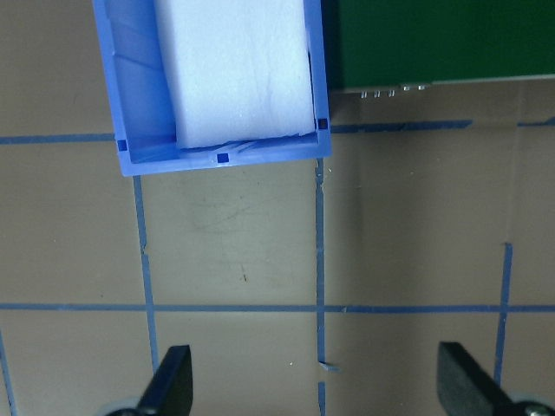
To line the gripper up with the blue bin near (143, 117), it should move 0.156 metres to the left and 0.123 metres up.
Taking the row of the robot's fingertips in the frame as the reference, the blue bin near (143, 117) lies above it.
